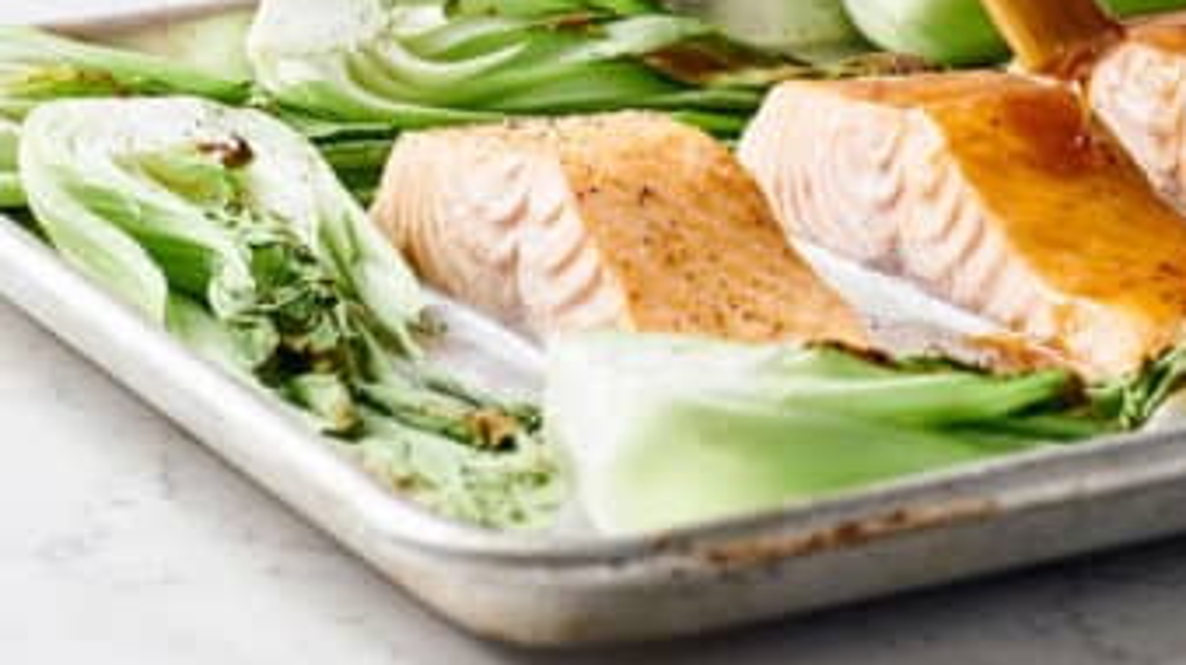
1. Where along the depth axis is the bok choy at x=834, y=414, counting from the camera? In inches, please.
Approximately 39.6 in.
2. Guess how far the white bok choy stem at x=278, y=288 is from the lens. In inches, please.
Approximately 43.1 in.
